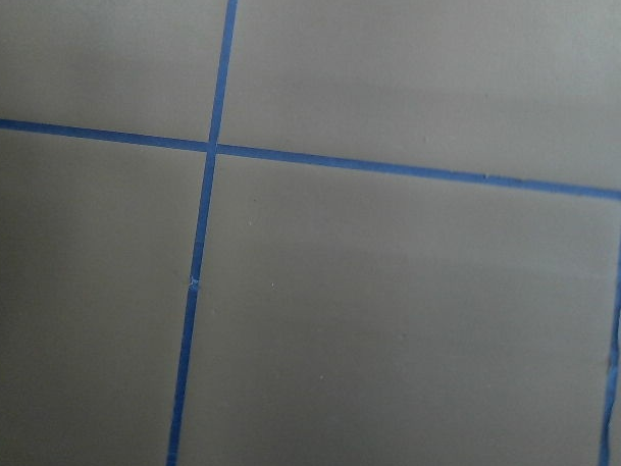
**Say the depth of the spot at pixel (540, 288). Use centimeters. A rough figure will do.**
Its depth is about 45 centimeters.

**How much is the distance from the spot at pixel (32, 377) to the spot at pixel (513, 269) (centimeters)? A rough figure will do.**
roughly 48 centimeters

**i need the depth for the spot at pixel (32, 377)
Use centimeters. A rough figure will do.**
It's about 47 centimeters away.

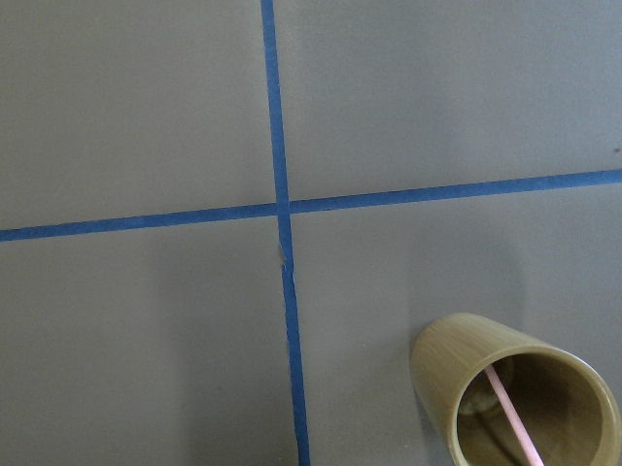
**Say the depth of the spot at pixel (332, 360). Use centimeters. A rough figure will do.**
Its depth is about 35 centimeters.

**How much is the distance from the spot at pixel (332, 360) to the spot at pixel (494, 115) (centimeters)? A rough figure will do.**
roughly 23 centimeters

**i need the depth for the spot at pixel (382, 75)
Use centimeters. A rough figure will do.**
It's about 36 centimeters away.

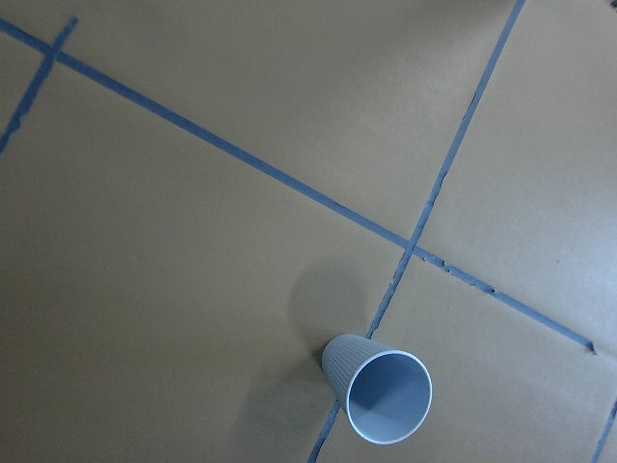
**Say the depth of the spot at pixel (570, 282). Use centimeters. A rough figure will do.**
Its depth is about 58 centimeters.

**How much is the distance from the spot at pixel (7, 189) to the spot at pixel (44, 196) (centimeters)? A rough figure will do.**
roughly 3 centimeters

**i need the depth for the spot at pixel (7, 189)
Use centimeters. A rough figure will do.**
It's about 39 centimeters away.

